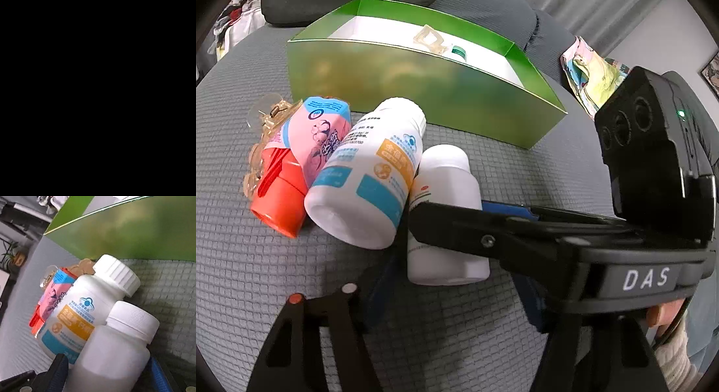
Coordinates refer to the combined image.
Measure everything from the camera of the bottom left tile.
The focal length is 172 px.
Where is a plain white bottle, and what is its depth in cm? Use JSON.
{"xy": [109, 367], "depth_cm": 9.1}
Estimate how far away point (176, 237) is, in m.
0.106
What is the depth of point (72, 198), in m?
0.199
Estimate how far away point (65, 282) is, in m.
0.149
